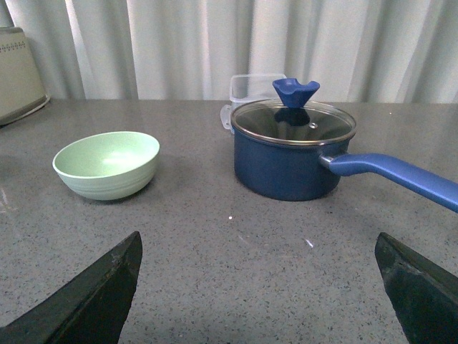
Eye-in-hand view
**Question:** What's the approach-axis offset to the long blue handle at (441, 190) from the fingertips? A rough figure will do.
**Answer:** 5in

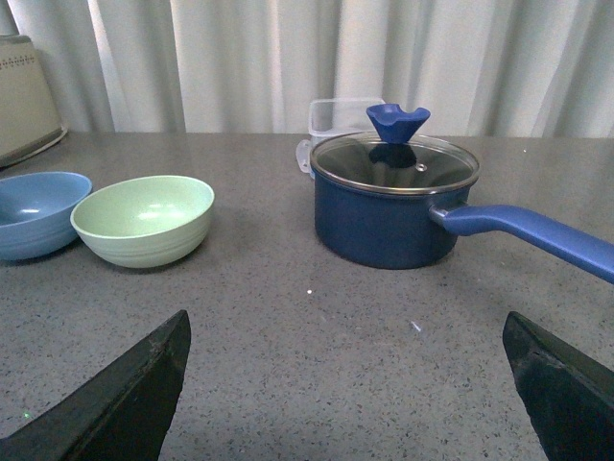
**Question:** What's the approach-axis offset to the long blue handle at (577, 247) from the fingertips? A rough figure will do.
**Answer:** 5in

